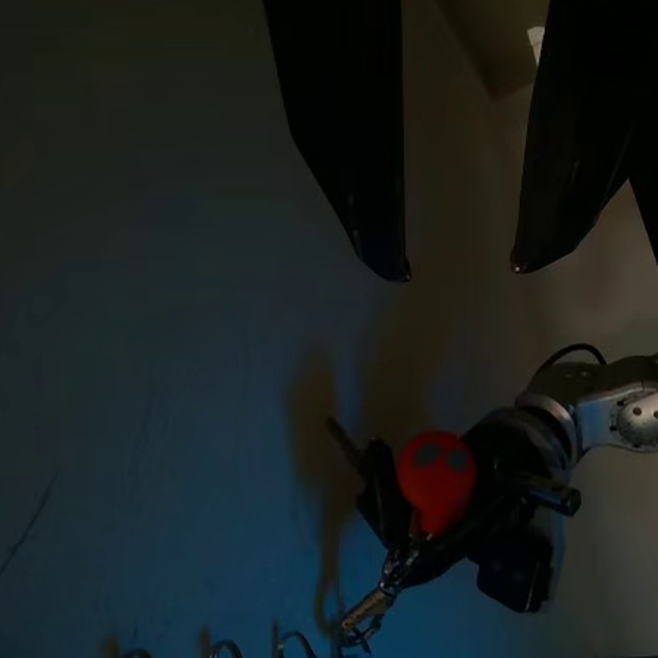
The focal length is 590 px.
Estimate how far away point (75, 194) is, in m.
0.221
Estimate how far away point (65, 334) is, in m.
0.201
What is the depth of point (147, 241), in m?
0.246
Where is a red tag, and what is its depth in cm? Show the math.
Pixel: (436, 472)
Opposite edges: (418, 436), (461, 518)
Span in pixels = √((461 − 418)² + (518 − 436)²) = 93 px
Physical span ≈ 4.3 cm
Distance from the camera = focal length × physical span / span in pixels = 590 × 4.3 / 93 = 27.3 cm
